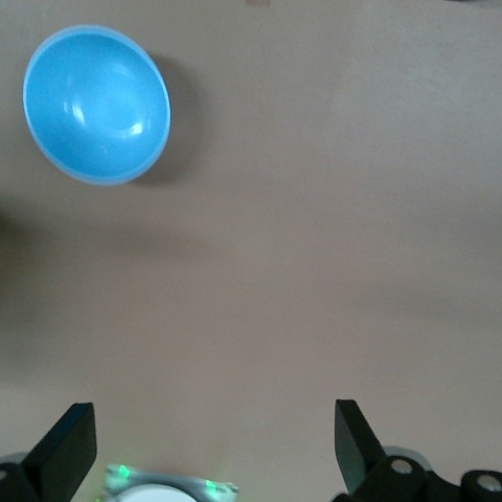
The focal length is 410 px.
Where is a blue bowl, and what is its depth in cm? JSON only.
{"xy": [96, 101], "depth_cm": 41.3}
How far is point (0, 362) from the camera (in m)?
0.536
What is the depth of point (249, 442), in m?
0.584
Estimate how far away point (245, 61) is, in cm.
40.7
